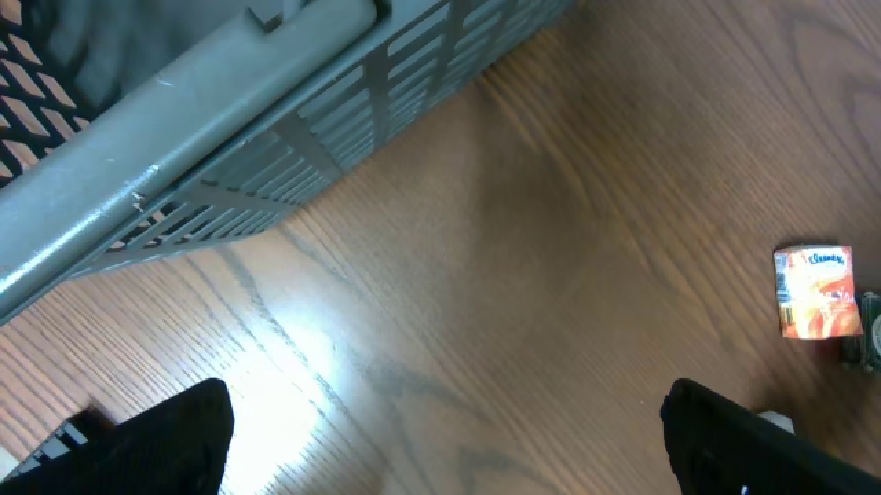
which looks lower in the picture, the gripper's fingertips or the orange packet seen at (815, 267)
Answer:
In the picture, the gripper's fingertips appear lower than the orange packet seen at (815, 267).
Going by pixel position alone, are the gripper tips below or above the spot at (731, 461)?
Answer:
The gripper tips appear above the spot at (731, 461) in the frame.
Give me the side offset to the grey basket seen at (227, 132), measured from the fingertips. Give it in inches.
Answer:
Roughly 2.2 in to the left.
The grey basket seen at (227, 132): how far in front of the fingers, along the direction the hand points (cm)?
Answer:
Roughly 4.6 cm ahead of the tips.
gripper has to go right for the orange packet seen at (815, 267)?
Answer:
yes
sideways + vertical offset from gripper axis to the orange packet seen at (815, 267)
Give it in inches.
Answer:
To center the orange packet seen at (815, 267) on the tool axis, the gripper moves 11.8 in to the right and 3.8 in down.
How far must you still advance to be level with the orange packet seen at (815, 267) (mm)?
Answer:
The orange packet seen at (815, 267) is 242 mm ahead.
